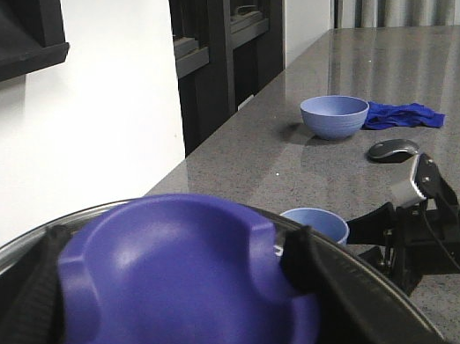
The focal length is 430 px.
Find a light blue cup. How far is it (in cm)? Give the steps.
Position in the image: (326, 223)
Opposite edges: (295, 208), (348, 234)
Span in pixels = sqrt((348 - 295)**2 + (234 - 208)**2) = 59 px
Physical span ~ 7.3 cm
Depth = focal length * physical span / span in pixels = 430 * 7.3 / 59 = 53.2 cm
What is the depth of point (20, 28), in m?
0.47
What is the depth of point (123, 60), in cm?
70.6
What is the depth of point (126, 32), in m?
0.70
